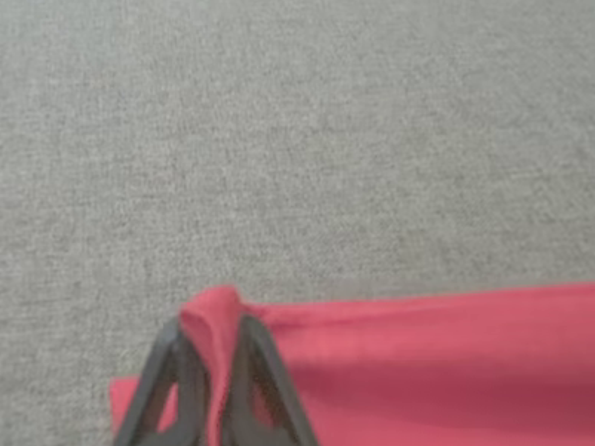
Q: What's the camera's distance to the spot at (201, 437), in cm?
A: 7.8 centimetres
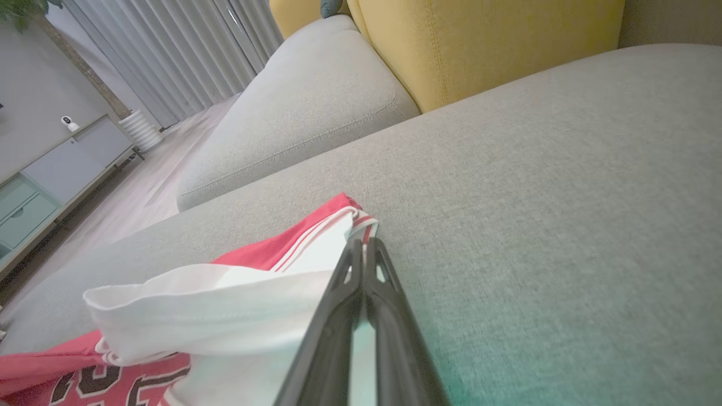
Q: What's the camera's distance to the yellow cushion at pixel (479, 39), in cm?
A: 38.5 centimetres
